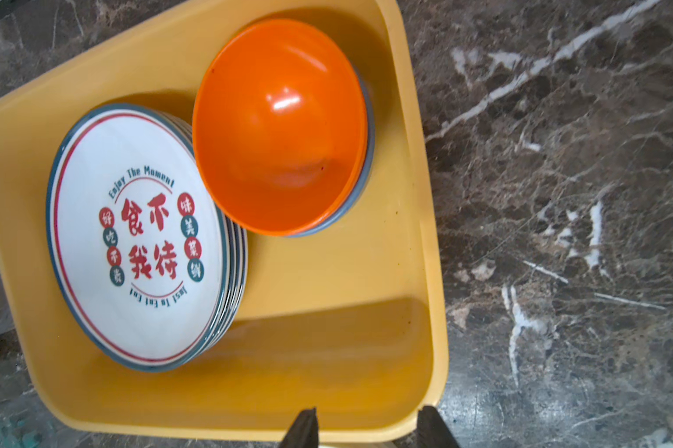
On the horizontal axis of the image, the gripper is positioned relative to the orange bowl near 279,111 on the right.
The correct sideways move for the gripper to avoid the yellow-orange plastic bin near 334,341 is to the right.
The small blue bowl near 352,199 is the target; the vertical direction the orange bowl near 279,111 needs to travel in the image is down.
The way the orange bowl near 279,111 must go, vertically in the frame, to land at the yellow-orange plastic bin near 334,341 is down.
